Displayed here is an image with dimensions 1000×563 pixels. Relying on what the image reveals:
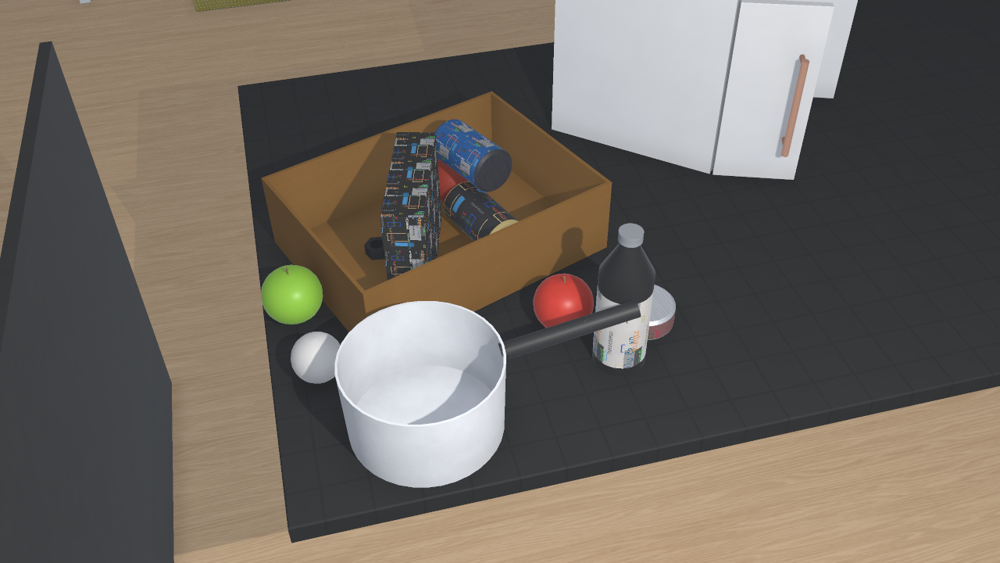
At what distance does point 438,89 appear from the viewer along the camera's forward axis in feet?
5.92

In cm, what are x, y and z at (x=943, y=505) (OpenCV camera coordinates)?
(90.7, 45.8, 201.1)

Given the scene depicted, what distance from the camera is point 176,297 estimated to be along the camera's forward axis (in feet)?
8.19

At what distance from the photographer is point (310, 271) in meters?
1.34

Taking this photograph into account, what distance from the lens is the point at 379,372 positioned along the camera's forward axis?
1.26 meters

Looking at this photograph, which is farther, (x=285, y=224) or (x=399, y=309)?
(x=285, y=224)

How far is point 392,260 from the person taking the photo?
4.309ft

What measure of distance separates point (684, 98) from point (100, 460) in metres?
1.06

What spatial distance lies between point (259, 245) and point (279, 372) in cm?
26.8

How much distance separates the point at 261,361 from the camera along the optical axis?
7.643ft

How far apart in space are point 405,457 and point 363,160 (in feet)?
1.79

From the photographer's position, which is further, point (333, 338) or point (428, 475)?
point (333, 338)

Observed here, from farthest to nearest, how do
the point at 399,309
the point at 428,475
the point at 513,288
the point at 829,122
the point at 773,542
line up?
the point at 773,542 → the point at 829,122 → the point at 513,288 → the point at 399,309 → the point at 428,475

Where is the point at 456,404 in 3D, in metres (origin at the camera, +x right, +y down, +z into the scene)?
(-0.055, 0.155, 1.240)

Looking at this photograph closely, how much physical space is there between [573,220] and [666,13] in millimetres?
353

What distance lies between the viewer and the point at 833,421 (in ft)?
4.10

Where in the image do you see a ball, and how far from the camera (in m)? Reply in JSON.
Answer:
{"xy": [315, 356], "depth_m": 1.229}

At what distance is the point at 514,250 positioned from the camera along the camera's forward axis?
4.418ft
